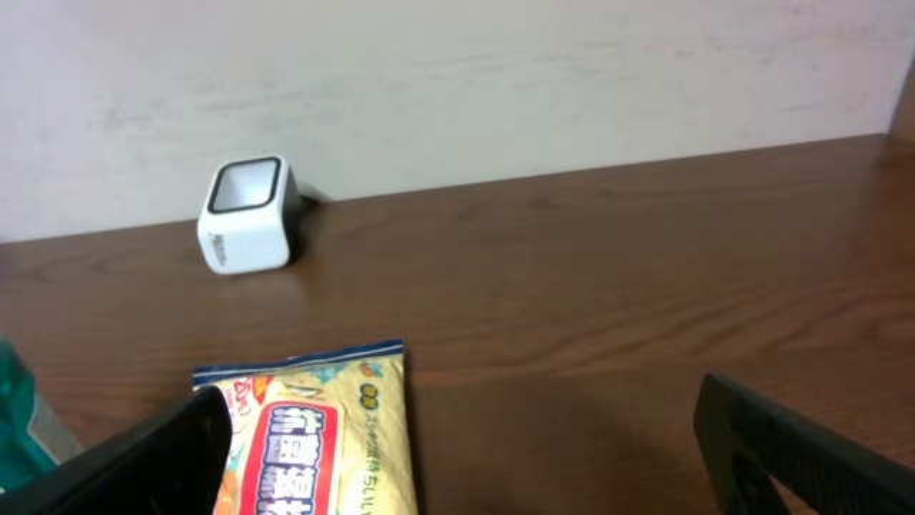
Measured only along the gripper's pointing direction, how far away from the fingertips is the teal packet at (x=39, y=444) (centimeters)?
8.4 cm from the fingertips.
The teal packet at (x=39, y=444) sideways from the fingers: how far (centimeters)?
Roughly 19.1 cm left.
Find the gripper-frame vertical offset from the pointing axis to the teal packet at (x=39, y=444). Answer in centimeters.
Go 9.6 cm down.
